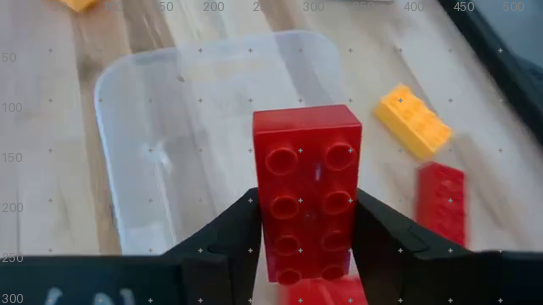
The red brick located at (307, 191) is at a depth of 9 centimetres.
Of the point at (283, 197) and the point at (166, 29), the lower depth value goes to the point at (283, 197).
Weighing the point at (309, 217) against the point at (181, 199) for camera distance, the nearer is the point at (309, 217).
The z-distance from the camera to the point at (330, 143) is 8 centimetres.
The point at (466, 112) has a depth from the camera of 28 centimetres.
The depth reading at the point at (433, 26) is 33 centimetres.
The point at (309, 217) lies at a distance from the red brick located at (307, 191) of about 1 centimetre.
